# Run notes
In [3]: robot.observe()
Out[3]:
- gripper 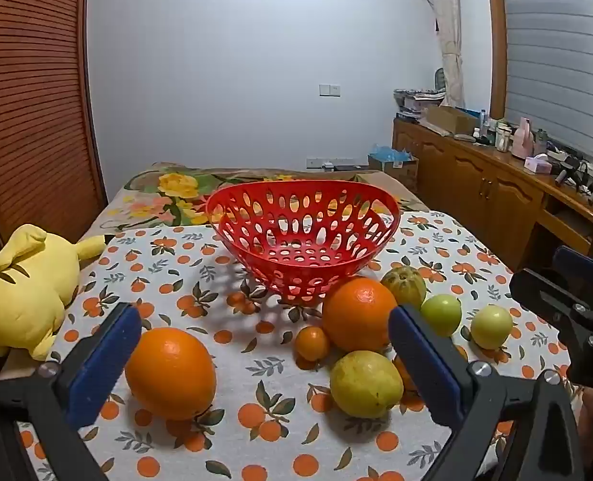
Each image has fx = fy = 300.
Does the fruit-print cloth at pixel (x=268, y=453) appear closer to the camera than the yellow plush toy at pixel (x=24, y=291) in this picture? Yes.
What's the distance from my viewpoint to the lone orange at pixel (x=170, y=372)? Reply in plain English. Close to 18.7 cm.
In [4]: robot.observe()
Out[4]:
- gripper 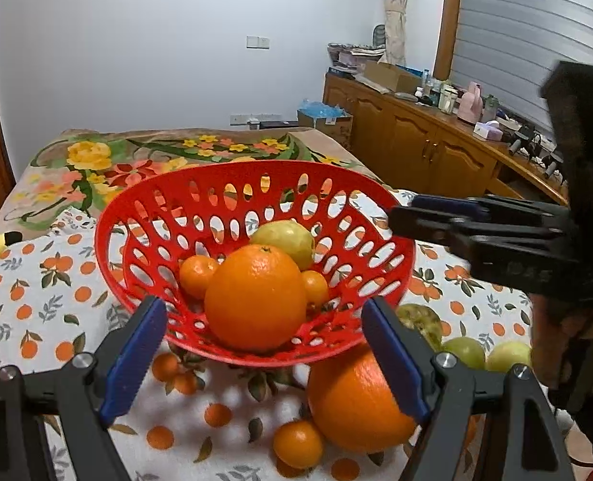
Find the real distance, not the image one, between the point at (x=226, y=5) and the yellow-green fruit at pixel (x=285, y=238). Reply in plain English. It's about 200.2 cm.
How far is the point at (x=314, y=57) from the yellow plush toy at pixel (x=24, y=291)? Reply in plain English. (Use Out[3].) Straight line: 223.8 cm.
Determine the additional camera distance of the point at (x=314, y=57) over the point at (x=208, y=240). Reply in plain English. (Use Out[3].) Estimated 143.3 cm.
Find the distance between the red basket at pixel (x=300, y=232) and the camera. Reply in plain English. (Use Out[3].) About 47.9 cm from the camera.
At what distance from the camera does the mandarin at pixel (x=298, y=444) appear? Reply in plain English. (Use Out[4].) 15.7 cm from the camera.
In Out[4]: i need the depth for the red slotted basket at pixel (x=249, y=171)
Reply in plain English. The red slotted basket at pixel (x=249, y=171) sits about 31.4 cm away.
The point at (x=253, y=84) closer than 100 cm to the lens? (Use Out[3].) No.
